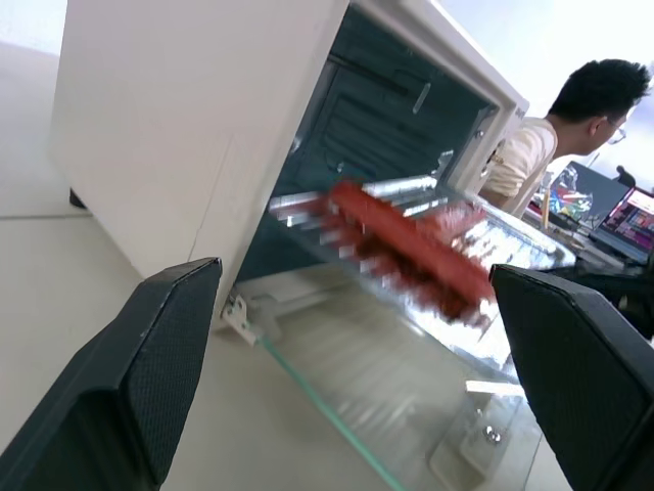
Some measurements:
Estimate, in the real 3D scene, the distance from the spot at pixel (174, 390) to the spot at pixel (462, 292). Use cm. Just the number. 15.9
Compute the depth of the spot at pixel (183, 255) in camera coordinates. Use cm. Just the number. 22.0
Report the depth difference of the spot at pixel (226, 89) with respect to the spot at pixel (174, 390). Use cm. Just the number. 10.9
